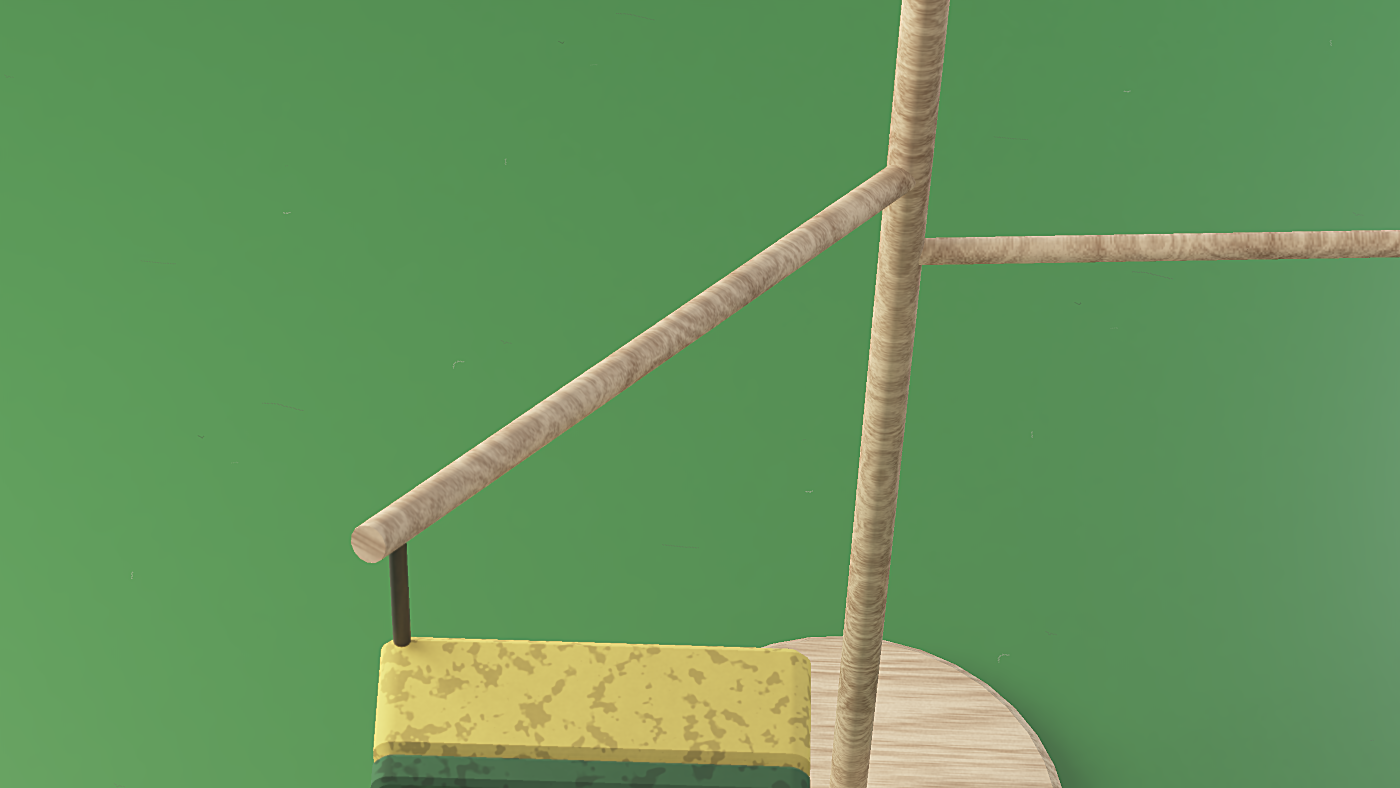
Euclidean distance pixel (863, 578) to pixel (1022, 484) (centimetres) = 17.8
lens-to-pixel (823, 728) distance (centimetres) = 109.6
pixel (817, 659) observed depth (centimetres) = 110.9
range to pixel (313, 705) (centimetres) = 111.3
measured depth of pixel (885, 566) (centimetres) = 99.1
